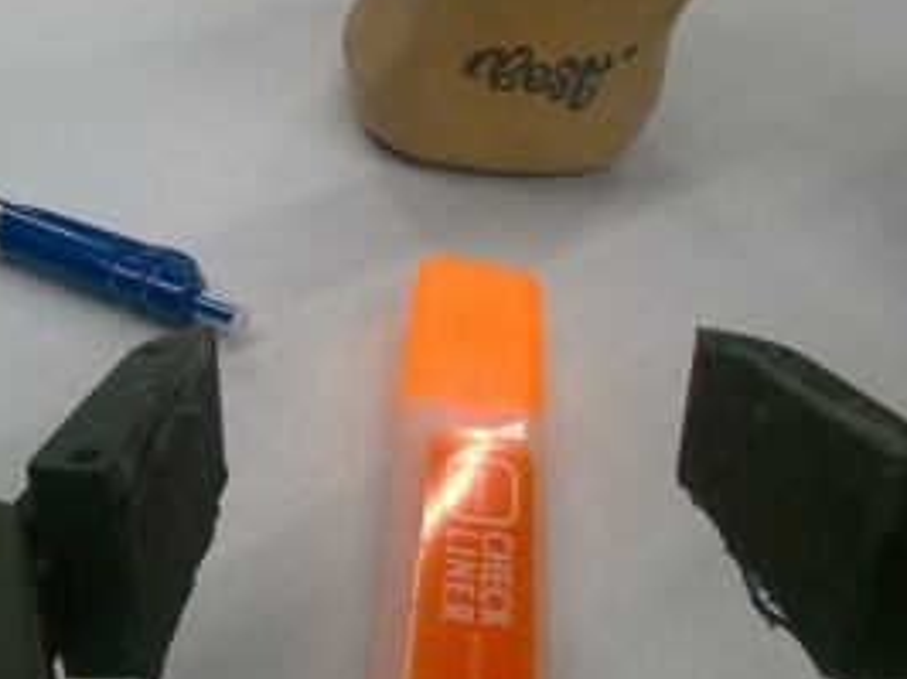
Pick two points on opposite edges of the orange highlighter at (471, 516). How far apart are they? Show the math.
Actual size: about 2.4 cm
Edge pixels: (390, 516), (540, 516)
Size in pixels = 540 - 390 = 150 px
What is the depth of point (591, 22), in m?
0.16
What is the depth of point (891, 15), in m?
0.30
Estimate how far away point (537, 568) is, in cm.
11.6
